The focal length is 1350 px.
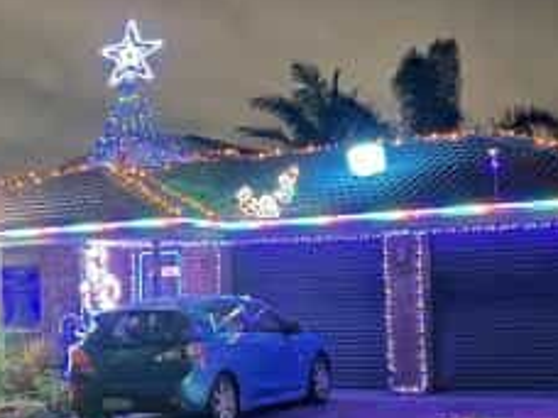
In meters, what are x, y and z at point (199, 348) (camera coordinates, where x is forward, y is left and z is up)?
(15.08, 0.89, -1.56)

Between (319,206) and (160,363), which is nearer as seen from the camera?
(160,363)

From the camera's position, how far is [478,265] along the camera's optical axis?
19.8 m

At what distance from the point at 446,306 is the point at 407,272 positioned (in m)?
0.74

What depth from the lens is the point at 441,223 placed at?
19679 mm

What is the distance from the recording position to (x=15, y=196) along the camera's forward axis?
2317 cm

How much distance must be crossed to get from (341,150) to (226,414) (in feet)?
26.6

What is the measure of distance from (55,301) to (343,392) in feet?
16.6

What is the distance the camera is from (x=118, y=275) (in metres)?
22.2

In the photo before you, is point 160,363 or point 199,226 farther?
point 199,226

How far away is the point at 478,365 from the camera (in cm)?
1984

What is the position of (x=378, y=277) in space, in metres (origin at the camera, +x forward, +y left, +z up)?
(20.34, -1.44, -1.02)

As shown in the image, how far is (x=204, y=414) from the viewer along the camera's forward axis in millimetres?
15197

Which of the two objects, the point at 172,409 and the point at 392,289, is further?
the point at 392,289

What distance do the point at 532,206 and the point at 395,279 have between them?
260 cm

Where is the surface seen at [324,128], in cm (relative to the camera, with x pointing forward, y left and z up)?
(3135, -99, 183)

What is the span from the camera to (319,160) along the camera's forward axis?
2289 cm

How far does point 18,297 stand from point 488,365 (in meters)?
7.83

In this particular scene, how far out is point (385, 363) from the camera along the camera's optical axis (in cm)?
2022

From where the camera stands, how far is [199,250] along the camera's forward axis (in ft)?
70.8

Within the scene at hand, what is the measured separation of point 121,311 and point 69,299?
6.07m
